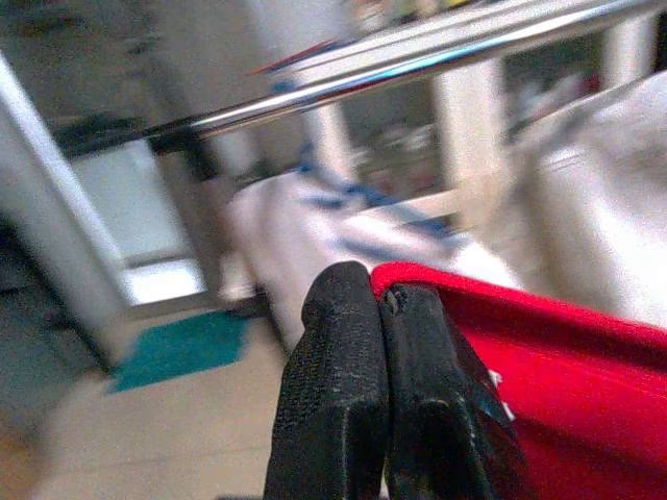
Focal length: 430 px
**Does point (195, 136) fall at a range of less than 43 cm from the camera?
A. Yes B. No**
A

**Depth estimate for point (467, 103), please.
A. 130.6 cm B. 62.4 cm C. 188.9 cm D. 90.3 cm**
D

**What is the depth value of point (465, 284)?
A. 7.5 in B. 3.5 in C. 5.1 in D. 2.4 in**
B

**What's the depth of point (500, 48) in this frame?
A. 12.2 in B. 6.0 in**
A

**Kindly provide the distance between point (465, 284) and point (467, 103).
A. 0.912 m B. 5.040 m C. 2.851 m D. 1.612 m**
A

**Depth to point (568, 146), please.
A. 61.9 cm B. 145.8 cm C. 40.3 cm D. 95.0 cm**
C

